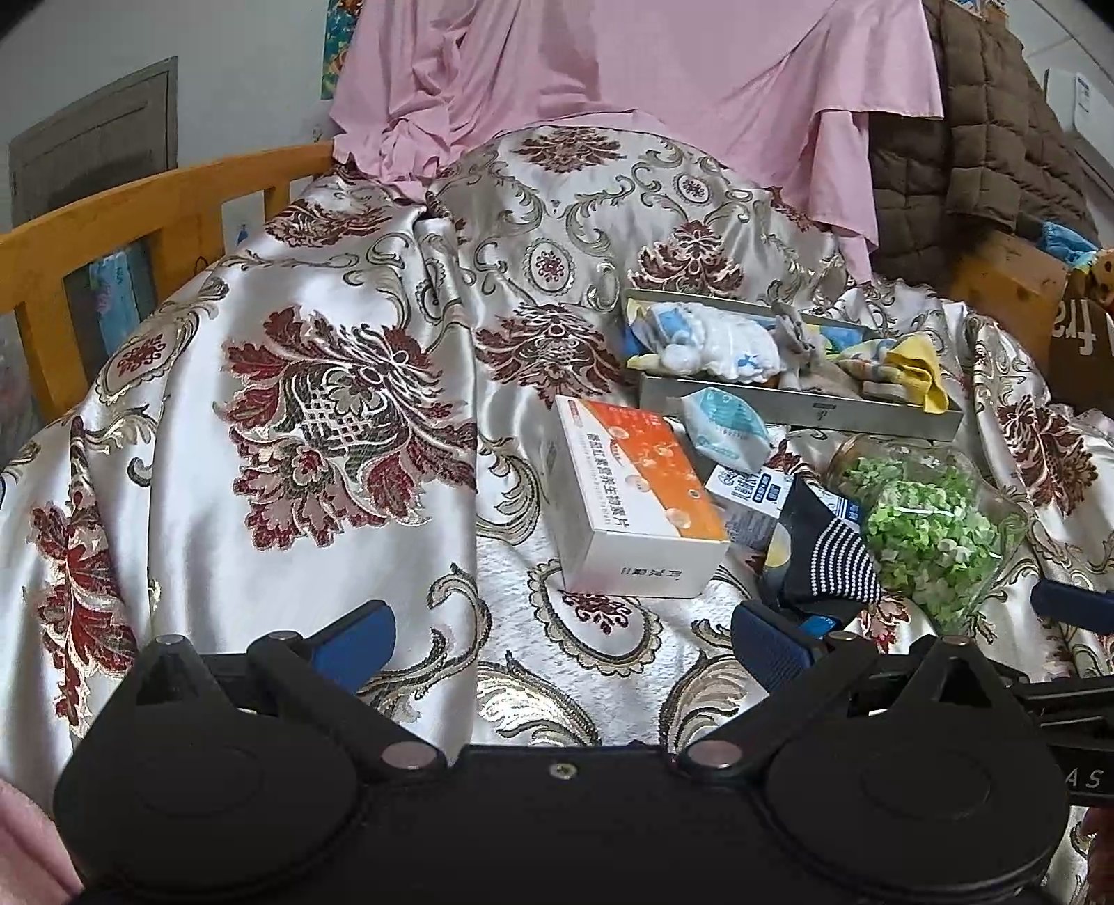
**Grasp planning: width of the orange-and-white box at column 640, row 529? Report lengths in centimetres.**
Approx. 9 centimeters.

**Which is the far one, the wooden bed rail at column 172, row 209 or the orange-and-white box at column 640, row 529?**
The wooden bed rail.

